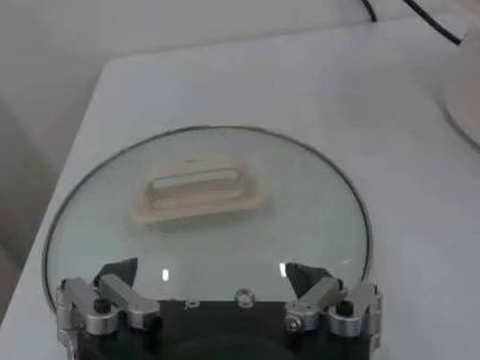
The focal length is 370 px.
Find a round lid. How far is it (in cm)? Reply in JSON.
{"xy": [209, 255], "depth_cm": 29.9}
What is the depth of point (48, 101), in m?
0.693
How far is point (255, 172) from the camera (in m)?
0.364
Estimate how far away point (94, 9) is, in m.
0.590
